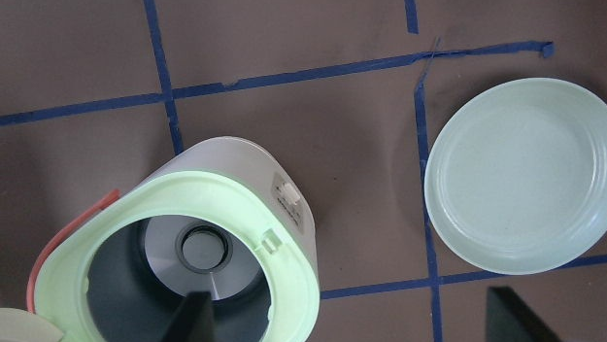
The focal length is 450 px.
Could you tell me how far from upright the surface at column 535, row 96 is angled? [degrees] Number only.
69
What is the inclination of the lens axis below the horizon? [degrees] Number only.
73
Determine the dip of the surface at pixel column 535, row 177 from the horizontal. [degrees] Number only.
1
